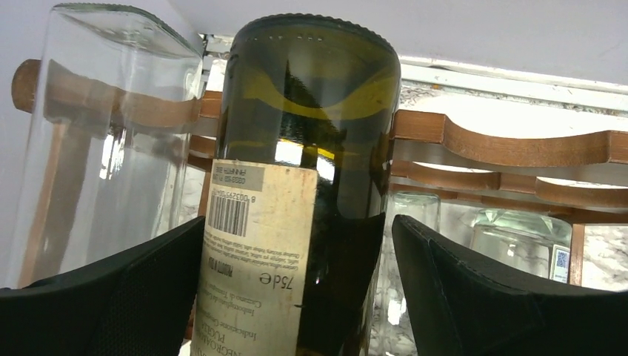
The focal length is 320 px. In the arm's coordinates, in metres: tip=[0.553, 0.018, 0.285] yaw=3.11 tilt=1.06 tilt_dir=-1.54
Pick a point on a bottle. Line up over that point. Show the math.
Bottle: pixel (299, 185)
Going straight down, the gripper lands at: (301, 222)
Gap right in the picture ≈ 0.006 m
Gap up in the picture ≈ 0.009 m
Picture right, in the arm's axes = (cos(yaw), sin(yaw)) = (cos(3.11), sin(3.11)) = (-1.000, 0.032)
Picture up, in the arm's axes = (-sin(yaw), cos(yaw)) = (-0.032, -1.000)
Move = gap right × picture right + gap up × picture up = 0.006 × (-1.000, 0.032) + 0.009 × (-0.032, -1.000) = (-0.006, -0.009) m
Target = tip + move = (0.553, 0.018) + (-0.006, -0.009) = (0.547, 0.009) m
Length of the move = √((-0.006)² + (-0.009)²) = 0.011 m
Lined up before the move (within 0.02 m)? 0.011 < 0.02, so yes
